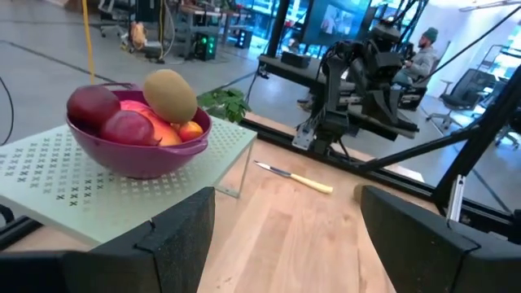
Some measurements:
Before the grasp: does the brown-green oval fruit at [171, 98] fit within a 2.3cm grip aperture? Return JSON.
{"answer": false}
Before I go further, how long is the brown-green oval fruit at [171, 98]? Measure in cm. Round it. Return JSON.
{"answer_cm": 7}
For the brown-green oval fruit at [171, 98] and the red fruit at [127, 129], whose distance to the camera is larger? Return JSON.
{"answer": "brown-green oval fruit"}
